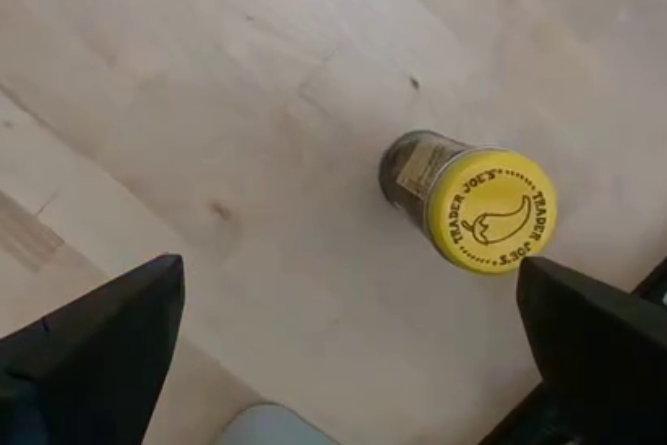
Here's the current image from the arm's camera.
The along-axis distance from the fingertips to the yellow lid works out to 3.4 inches.
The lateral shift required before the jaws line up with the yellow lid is 2.1 inches right.
